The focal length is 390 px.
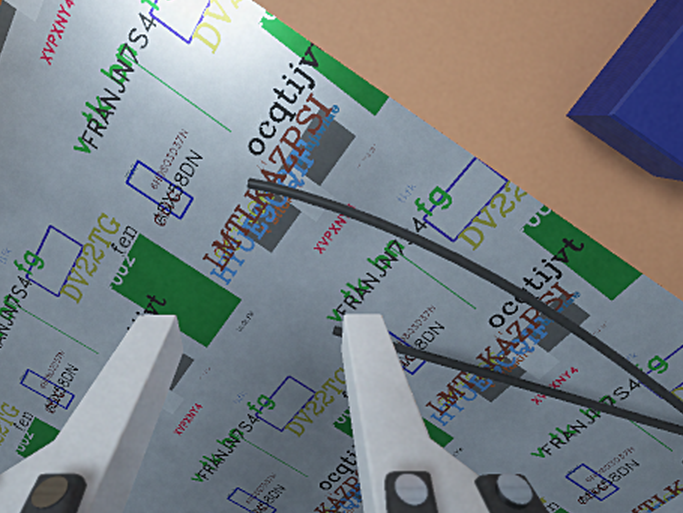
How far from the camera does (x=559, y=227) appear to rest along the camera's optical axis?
217mm

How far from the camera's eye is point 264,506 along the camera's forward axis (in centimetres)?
28.1

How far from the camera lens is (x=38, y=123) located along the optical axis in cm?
19.0

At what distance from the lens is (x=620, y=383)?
25.1cm

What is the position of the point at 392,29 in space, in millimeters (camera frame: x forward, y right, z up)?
(183, 22, 103)

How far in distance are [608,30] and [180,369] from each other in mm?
284

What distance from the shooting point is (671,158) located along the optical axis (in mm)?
175

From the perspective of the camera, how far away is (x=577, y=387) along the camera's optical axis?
251 mm

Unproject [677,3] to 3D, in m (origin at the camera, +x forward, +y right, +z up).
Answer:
(0.169, 0.129, 0.098)

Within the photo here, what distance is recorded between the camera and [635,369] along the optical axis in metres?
0.241

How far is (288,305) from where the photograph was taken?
0.748 feet

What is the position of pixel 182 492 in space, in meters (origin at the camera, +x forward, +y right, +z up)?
(0.276, -0.119, -0.175)

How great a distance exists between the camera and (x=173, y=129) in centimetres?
19.4
